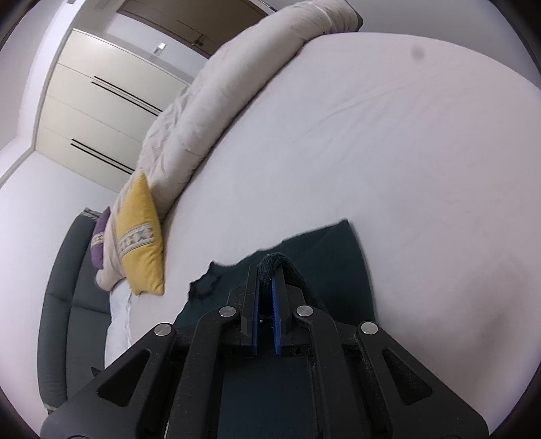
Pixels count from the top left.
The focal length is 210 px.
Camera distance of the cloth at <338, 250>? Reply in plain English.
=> Depth: 195 mm.
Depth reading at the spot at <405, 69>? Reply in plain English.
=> The depth is 187 mm.
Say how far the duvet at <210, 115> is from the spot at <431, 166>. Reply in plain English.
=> Around 569 mm.
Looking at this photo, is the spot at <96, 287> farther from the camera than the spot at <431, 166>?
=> Yes.
